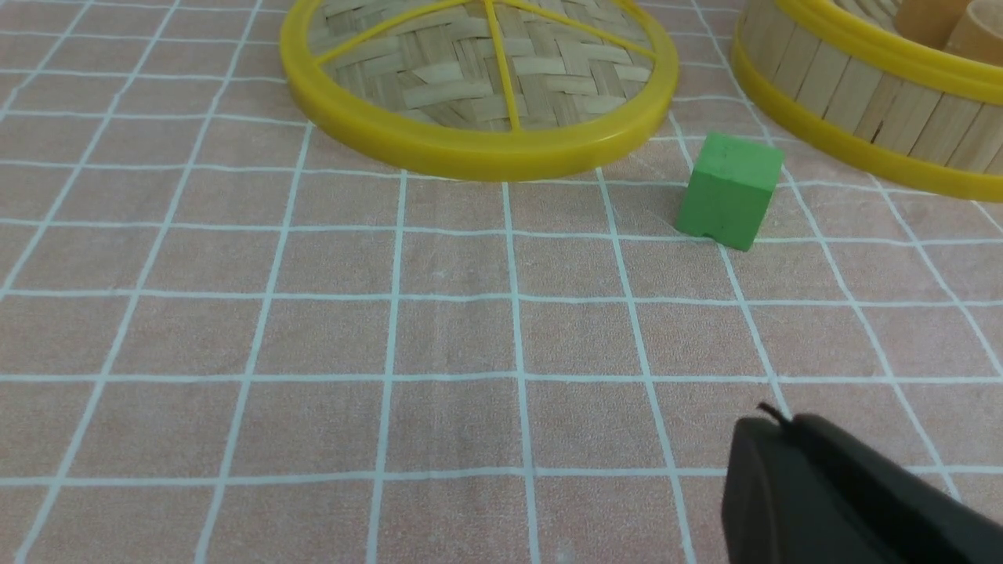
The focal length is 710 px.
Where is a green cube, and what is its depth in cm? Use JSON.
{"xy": [729, 189], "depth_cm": 30.3}
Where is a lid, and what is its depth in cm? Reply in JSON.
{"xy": [470, 146], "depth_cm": 32.9}
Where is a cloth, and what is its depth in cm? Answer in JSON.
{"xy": [439, 328], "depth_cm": 27.2}
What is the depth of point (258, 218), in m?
0.305
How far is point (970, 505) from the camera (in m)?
0.241
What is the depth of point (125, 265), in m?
0.280
